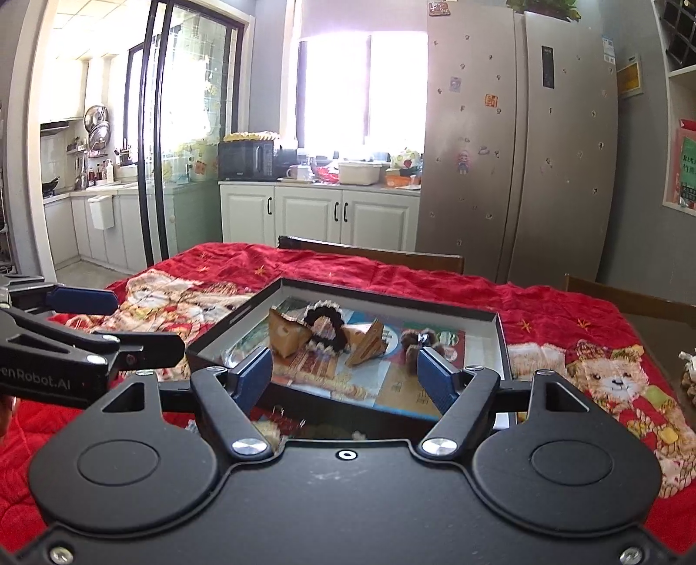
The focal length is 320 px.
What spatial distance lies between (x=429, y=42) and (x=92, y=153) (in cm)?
372.6

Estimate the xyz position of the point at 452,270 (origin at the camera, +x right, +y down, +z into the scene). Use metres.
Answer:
(0.230, -0.007, 0.677)

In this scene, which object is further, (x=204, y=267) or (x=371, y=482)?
(x=204, y=267)

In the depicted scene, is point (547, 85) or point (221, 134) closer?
point (547, 85)

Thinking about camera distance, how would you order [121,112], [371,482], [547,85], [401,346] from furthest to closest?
[121,112] → [547,85] → [401,346] → [371,482]

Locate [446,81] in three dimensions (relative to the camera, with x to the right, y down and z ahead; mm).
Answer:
(425, -810, 1149)

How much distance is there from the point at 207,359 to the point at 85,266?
355.9 cm

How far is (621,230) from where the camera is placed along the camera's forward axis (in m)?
1.055

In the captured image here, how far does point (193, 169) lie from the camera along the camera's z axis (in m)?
1.974

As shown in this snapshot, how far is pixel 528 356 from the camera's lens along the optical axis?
355 millimetres

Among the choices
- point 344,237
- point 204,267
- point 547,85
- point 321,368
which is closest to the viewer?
point 321,368

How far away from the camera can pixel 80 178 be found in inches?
105.59

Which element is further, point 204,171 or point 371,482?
point 204,171

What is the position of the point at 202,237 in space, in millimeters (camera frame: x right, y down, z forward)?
(-1056, -271, 2221)

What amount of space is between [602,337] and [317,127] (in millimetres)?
2261

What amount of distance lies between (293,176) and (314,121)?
543 mm

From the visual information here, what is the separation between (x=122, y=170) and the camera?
2.861m

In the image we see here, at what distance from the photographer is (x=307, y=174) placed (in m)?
1.971

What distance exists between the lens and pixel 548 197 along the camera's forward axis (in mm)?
1172

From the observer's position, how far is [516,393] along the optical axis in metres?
0.082

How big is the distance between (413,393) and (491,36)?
56.98 inches

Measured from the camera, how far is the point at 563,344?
0.374 meters

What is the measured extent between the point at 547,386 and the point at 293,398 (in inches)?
8.86
